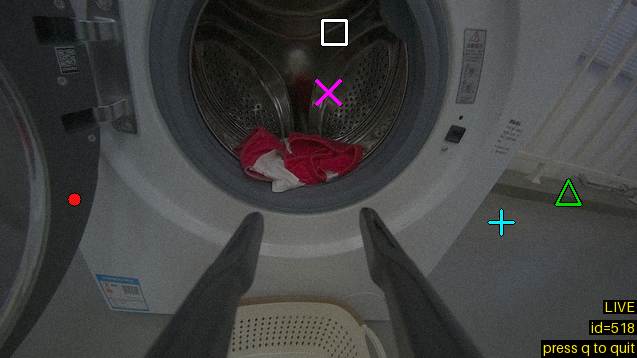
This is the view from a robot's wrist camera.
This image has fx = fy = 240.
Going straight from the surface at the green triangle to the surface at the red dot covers 185.8 cm.
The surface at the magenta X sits 55.9 cm from the camera.
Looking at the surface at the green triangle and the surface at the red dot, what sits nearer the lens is the surface at the red dot.
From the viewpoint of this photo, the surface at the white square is 47.8 cm away.
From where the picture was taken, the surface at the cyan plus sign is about 101.6 cm away.
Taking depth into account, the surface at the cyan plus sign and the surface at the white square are 104.8 cm apart.
